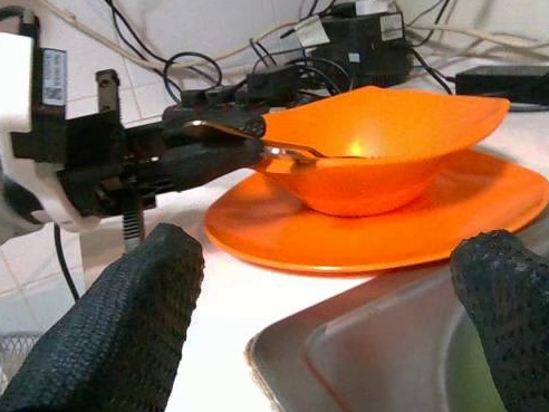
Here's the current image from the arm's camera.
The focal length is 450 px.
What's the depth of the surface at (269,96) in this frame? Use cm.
58.9
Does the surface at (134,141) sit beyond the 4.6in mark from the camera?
Yes
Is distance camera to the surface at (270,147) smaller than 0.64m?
Yes
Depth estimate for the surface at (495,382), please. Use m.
0.082
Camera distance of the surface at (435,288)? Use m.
0.232
